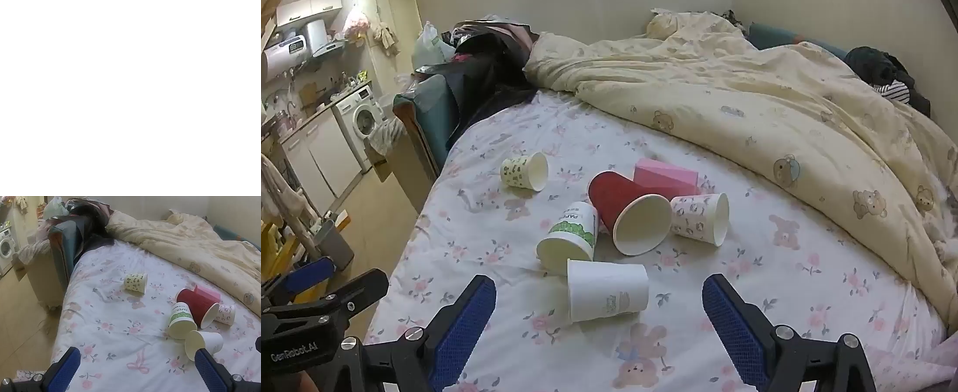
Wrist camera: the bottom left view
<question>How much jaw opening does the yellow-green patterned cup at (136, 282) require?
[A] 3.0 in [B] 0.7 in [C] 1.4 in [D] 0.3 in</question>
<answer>A</answer>
